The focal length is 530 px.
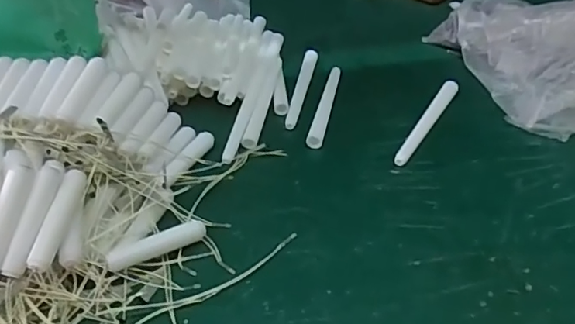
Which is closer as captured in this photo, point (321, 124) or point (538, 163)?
point (538, 163)

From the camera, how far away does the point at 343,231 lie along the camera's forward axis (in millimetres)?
488

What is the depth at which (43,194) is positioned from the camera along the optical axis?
1.428 feet

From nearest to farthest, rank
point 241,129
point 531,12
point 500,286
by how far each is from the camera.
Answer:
point 500,286 < point 241,129 < point 531,12

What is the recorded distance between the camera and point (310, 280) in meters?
0.451

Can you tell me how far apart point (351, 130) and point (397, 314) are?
9.33 inches

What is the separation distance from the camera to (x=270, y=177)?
0.554 metres

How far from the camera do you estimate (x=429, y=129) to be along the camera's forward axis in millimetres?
589

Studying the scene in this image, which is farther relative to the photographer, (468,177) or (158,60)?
(158,60)

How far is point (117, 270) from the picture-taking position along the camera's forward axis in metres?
0.450

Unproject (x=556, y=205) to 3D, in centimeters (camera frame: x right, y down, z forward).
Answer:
(25.2, 4.1, 49.9)

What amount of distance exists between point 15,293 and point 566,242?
0.460 meters

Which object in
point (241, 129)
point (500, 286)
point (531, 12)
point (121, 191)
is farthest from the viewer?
point (531, 12)

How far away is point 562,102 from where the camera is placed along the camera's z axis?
581 millimetres

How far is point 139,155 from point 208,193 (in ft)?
0.259

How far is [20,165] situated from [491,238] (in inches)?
16.05

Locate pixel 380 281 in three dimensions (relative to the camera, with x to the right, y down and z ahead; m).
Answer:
(0.077, 0.100, 0.445)

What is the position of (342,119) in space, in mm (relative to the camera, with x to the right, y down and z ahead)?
(64, -49, 614)

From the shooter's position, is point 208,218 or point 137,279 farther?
point 208,218

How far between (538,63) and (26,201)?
0.571m

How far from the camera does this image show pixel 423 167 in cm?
55.3

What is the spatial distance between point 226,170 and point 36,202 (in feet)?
0.627

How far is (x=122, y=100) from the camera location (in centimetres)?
55.2
